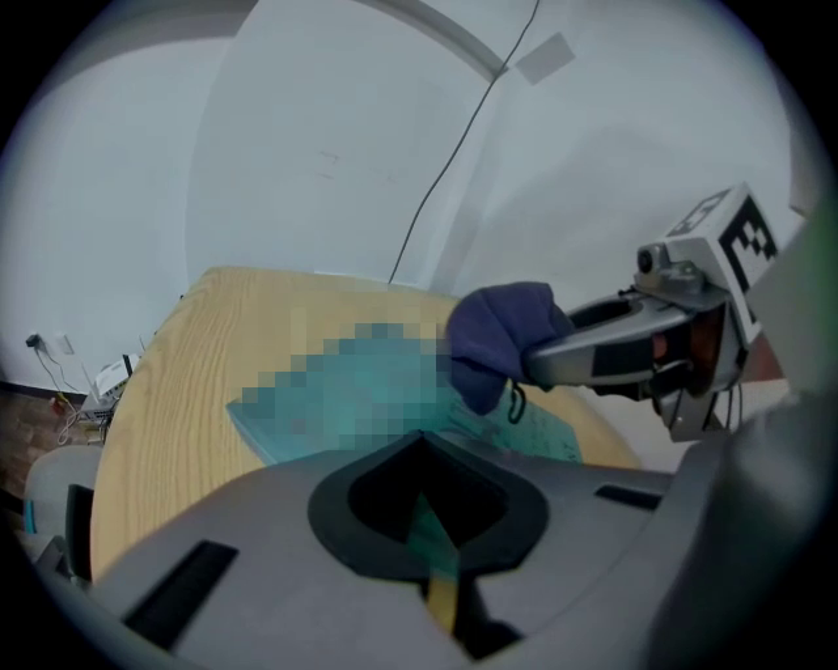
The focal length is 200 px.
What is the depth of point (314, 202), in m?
0.381
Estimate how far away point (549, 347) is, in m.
0.101
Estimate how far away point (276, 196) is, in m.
0.333
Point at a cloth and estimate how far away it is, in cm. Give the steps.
Pixel: (495, 322)
Edges: (470, 295), (522, 365)
Size in pixels = √((522 - 470)² + (365 - 295)²) = 87 px
Physical size ≈ 5.4 cm
Distance = focal length × physical size / size in pixels = 200 × 5.4 / 87 = 12.4 cm
